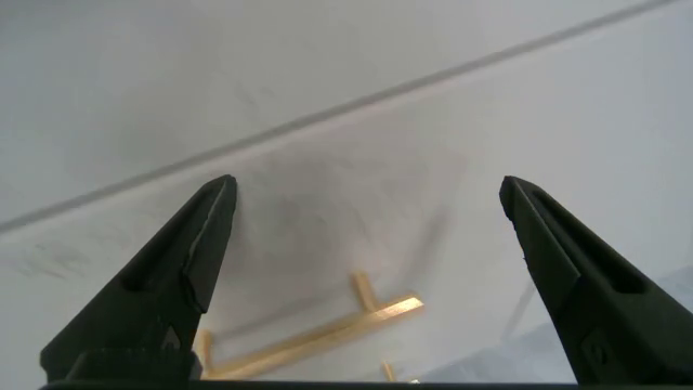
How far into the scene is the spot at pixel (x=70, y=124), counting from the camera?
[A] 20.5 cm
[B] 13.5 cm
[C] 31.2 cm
B
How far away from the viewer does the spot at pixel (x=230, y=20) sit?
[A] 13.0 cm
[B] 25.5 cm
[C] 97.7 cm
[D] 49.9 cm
A
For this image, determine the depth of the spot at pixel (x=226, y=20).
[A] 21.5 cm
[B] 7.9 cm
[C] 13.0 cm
C
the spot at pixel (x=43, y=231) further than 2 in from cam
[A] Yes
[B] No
A
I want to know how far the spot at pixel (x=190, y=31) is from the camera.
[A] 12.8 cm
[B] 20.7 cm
A
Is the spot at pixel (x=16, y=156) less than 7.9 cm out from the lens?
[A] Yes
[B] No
B
